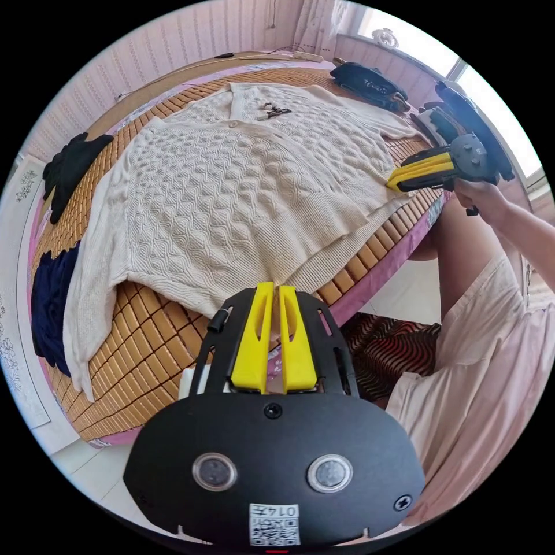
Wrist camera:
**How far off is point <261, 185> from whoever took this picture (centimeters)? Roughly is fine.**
19 centimeters

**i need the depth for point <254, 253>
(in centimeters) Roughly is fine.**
18 centimeters

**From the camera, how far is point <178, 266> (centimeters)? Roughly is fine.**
17 centimeters

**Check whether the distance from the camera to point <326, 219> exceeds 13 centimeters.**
Yes

